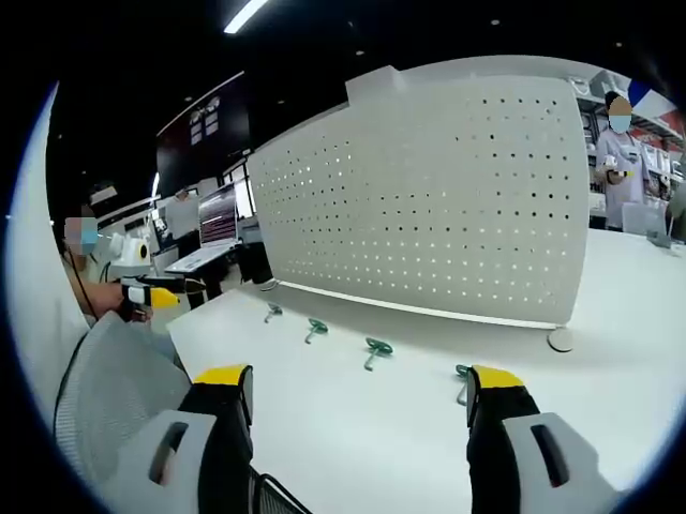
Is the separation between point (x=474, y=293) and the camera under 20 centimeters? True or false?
false
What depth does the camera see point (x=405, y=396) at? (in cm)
about 22.9 centimeters
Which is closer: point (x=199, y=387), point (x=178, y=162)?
point (x=199, y=387)
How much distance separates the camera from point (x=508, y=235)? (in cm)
about 26.0 centimeters
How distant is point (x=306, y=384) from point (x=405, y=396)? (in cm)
about 13.2 centimeters
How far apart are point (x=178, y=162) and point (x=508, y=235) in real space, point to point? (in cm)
about 113.0 centimeters
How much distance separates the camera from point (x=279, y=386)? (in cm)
about 26.9 centimeters
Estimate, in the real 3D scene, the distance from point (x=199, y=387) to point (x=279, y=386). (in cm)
about 23.4 centimeters
